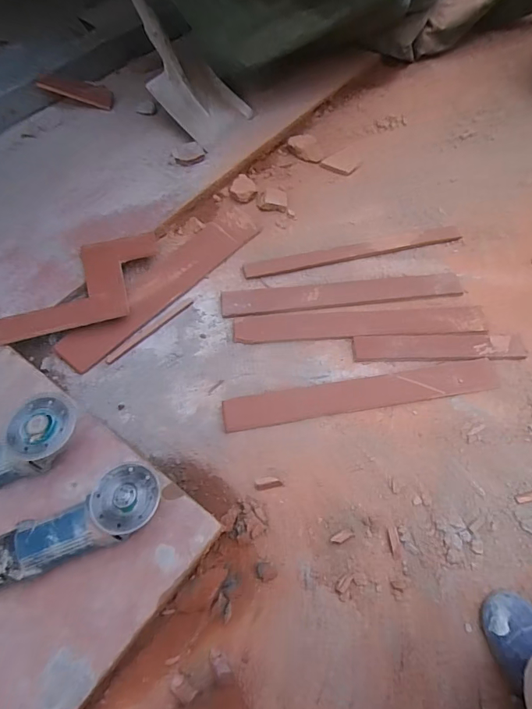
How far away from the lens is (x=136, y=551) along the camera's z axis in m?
0.603

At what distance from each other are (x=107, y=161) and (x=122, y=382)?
617 mm

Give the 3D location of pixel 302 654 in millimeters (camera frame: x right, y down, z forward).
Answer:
(49, 403, 579)

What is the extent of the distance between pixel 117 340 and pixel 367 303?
0.499 m

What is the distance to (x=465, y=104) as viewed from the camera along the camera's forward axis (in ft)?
4.297

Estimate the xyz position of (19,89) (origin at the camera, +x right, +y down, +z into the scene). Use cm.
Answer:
(-67.8, -72.9, 121.7)

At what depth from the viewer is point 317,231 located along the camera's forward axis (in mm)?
1017

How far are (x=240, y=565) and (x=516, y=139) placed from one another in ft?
4.308

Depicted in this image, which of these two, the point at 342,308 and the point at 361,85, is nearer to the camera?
the point at 342,308

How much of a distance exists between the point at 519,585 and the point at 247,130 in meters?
1.143

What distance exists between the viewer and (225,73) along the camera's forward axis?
3.901 ft

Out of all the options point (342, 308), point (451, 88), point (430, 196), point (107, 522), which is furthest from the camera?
point (451, 88)

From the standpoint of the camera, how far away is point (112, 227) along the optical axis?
3.166 feet

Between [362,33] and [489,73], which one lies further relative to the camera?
[489,73]

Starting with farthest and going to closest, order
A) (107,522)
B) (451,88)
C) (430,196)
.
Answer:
(451,88)
(430,196)
(107,522)

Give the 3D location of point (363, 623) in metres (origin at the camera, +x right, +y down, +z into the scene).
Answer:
(0.135, 0.373, 0.595)

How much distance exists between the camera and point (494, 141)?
120.6 cm

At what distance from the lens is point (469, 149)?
1.182m

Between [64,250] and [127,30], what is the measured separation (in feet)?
3.106

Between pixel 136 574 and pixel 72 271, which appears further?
pixel 72 271

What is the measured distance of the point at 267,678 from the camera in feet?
1.858

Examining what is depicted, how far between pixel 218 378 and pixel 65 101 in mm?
998

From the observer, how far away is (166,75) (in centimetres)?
113.1
